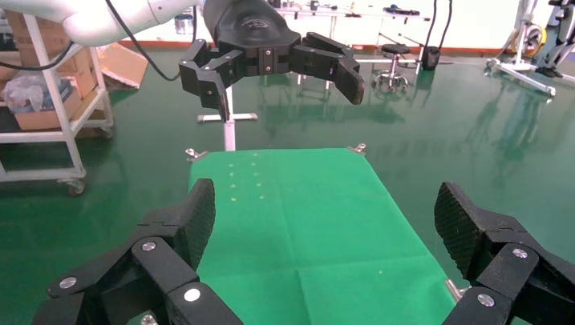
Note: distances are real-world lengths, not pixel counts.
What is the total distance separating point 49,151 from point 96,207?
56.1 cm

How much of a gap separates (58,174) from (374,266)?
1647 mm

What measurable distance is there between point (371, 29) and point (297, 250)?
3.67 m

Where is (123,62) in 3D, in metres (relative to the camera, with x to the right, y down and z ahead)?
(-1.327, -0.811, 2.924)

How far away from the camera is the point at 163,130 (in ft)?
7.58

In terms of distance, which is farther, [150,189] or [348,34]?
[348,34]

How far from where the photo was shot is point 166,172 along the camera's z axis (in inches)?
75.38

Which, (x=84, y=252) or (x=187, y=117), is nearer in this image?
(x=84, y=252)

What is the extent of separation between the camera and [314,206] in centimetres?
90.4

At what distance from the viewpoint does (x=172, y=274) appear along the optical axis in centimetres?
9.1

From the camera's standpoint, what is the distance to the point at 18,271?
4.463ft

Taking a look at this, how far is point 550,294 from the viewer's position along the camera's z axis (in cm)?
8.8

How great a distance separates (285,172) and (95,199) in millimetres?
1151

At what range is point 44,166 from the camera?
5.995 ft

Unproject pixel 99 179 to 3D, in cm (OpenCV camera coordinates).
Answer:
(-96.8, 9.1, 185.1)

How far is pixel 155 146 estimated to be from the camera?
2151 millimetres

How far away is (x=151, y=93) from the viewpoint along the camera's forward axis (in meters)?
2.85

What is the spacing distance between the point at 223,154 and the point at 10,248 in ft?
3.41

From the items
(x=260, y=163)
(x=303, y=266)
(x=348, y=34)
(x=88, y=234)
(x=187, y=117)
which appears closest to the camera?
(x=303, y=266)

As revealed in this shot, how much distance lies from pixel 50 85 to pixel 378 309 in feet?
5.22

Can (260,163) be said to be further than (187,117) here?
No

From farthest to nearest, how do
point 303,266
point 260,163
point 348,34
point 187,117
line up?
point 348,34 → point 187,117 → point 260,163 → point 303,266

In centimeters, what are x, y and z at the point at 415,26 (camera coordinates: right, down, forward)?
(146.2, -156.5, 395.6)
